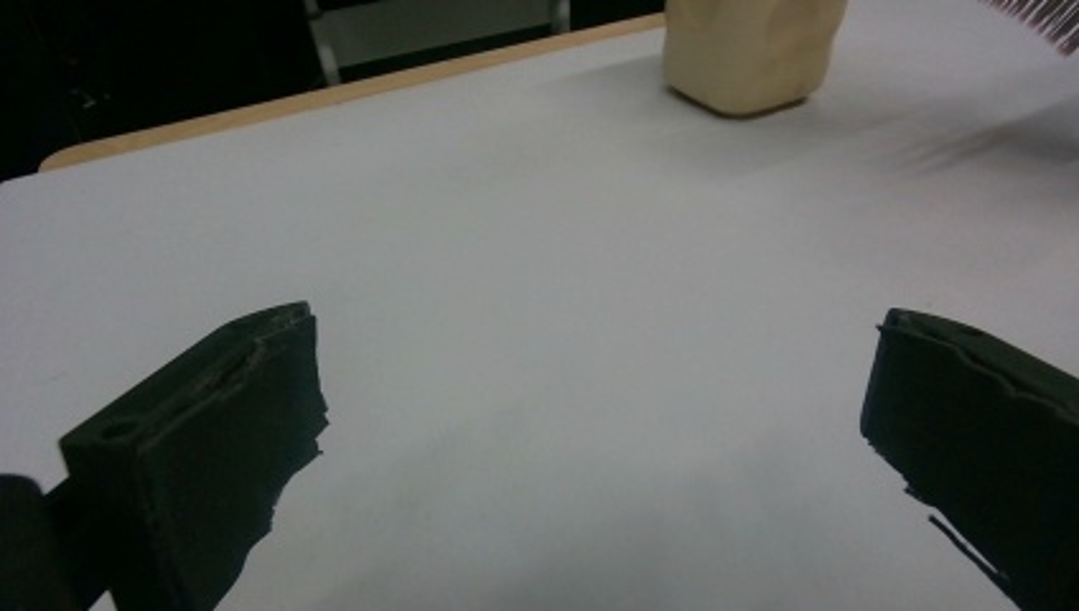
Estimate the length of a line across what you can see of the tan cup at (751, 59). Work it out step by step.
True size ≈ 9.7 cm
Opposite edges: (662, 59), (828, 59)
Size in the image = 828 - 662 = 166 px
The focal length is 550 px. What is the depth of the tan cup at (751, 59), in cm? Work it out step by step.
Depth = focal length * true size / size in the image = 550 * 9.7 / 166 = 32.1 cm
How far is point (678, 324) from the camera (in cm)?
20.7
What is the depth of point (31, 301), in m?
0.233
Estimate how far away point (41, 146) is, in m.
1.065
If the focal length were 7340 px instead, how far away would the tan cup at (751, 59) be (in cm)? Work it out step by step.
Depth = focal length * true size / size in the image = 7340 * 9.7 / 166 = 428.9 cm
